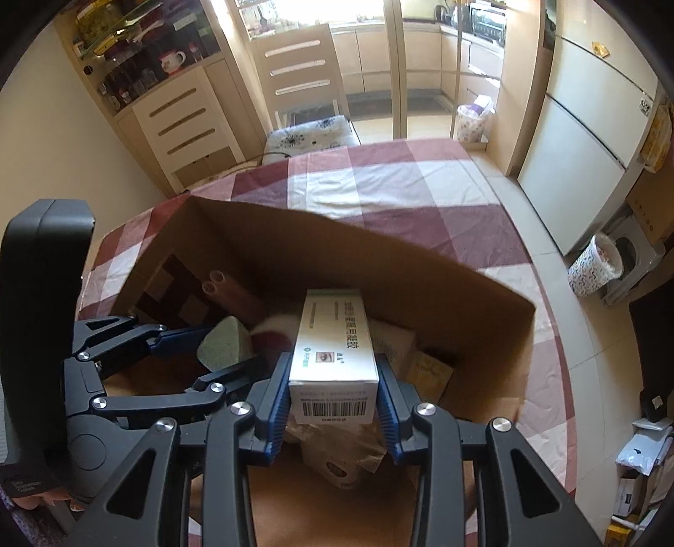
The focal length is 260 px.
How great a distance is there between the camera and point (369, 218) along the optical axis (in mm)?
326

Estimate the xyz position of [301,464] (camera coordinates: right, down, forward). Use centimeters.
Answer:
(-2.6, 15.1, 18.8)

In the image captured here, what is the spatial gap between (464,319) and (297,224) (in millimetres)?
107

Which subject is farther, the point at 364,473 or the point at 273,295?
the point at 273,295

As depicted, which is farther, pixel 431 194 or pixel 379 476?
pixel 431 194

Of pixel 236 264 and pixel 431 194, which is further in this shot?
pixel 431 194

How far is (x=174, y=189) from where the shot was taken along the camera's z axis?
98.5cm

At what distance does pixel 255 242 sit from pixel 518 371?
17.8 centimetres

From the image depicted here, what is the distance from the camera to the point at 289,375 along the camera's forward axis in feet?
0.337

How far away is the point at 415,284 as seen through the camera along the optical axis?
130 millimetres

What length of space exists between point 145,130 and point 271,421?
1223 mm

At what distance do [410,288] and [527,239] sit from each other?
1.361m

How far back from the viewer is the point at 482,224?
0.295 m

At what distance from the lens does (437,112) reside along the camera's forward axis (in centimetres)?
163.9

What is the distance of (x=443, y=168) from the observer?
0.347 meters

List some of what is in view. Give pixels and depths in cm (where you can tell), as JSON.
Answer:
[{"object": "cardboard box", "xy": [378, 261], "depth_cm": 13.0}, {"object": "checked tablecloth", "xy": [399, 181], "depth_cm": 34.7}, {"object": "fridge", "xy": [589, 126]}, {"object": "sponge", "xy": [223, 343], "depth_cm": 15.6}, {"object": "chair", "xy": [307, 84], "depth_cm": 86.4}, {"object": "brown bag", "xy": [341, 459], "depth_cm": 15.3}]

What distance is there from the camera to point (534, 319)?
86 millimetres

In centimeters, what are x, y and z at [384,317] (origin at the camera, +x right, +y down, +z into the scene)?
(3.8, 1.9, 18.4)
